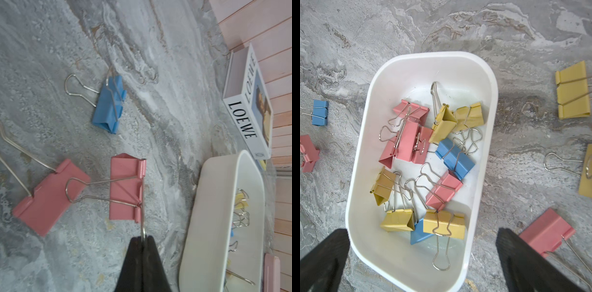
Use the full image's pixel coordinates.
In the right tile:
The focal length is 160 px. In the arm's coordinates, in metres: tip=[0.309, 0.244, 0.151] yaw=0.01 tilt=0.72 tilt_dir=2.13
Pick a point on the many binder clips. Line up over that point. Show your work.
Many binder clips: at (409, 141)
Going straight down, the gripper lands at: (468, 198)
Offset right in the picture ≈ -0.069 m
Offset up in the picture ≈ 0.071 m
Picture right, in the arm's axes = (cos(yaw), sin(yaw)) = (cos(0.01), sin(0.01)) = (1.000, 0.010)
Picture up, in the arm's axes = (-sin(yaw), cos(yaw)) = (-0.010, 1.000)
Move = offset right * picture right + offset up * picture up = -0.069 * (1.000, 0.010) + 0.071 * (-0.010, 1.000) = (-0.070, 0.070) m
New position = tip + move = (0.309, 0.244) + (-0.070, 0.070) = (0.239, 0.314) m
Distance to move = sqrt((-0.070)^2 + 0.070^2) = 0.099 m
Lined up before moving (within 0.02 m)? 0.099 >= 0.02, so no
